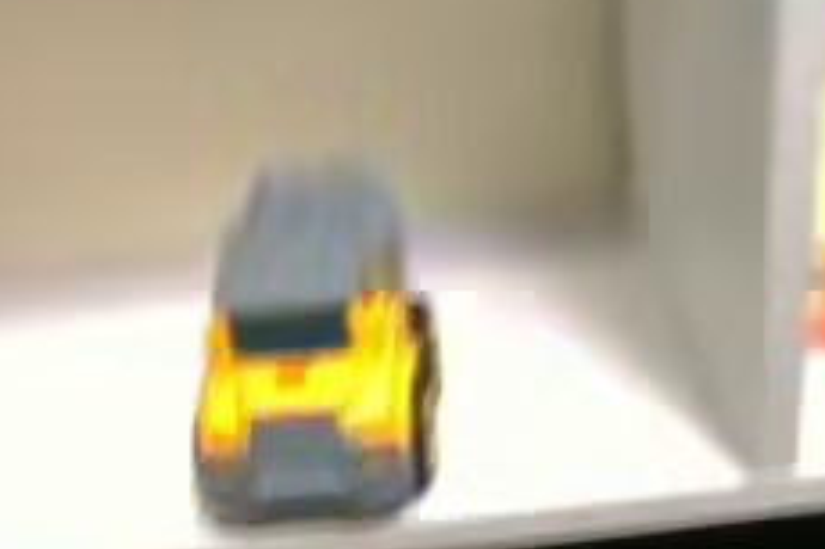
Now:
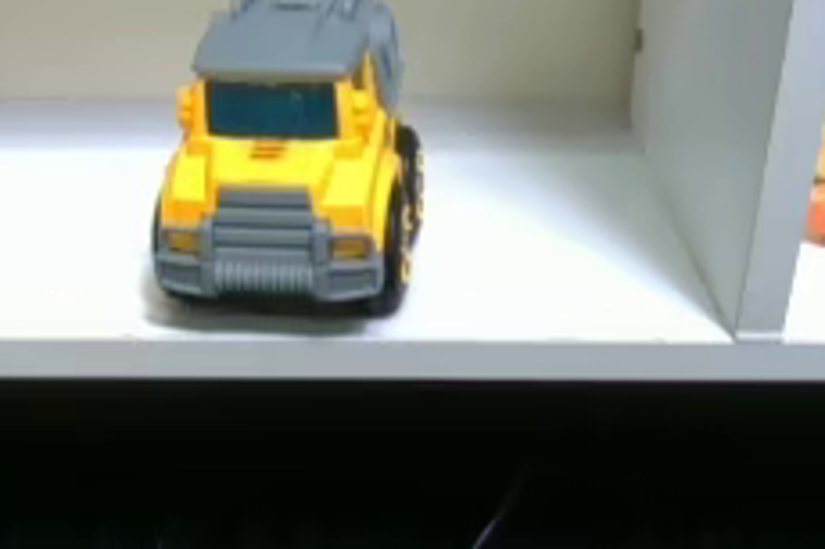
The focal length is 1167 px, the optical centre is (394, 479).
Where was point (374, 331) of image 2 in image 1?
[411, 514]
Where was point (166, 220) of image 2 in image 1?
[206, 449]
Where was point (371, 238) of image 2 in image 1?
[397, 443]
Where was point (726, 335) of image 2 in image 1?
[741, 474]
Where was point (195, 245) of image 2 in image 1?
[235, 472]
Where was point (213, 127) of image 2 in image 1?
[238, 351]
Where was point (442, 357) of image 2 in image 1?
[477, 533]
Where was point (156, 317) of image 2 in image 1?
[207, 522]
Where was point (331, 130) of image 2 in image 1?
[348, 344]
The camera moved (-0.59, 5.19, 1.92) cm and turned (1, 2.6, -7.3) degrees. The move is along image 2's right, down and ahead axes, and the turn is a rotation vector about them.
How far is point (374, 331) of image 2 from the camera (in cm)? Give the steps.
Same point in image 1: (411, 514)
Lens distortion: small
Without the rotation = (411, 514) rotated by (-1, -2.6, 7.3) degrees = (352, 533)
Disparity in y = 533 − 331 = 202 px
Pixels from centre = 533 − 479 = 54 px
Depth = (focal length × move down − pixels from centre × move ahead) ÷ disparity = (1167 × 5.19 − 54 × 1.92) ÷ 202 = (6056.73 − 103.68) ÷ 202 = 5953.05 ÷ 202 = 29.5 cm
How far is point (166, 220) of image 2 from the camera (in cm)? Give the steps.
Same point in image 1: (206, 449)
Lens distortion: small
Without the rotation = (206, 449) rotated by (-1, -2.6, 7.3) degrees = (156, 442)
Disparity in y = 442 − 220 = 222 px
Pixels from centre = 442 − 479 = -37 px
Depth = (focal length × move down − pixels from centre × move ahead) ÷ disparity = (1167 × 5.19 − (-37) × 1.92) ÷ 222 = (6056.73 − (-71.04)) ÷ 222 = 6127.77 ÷ 222 = 27.6 cm
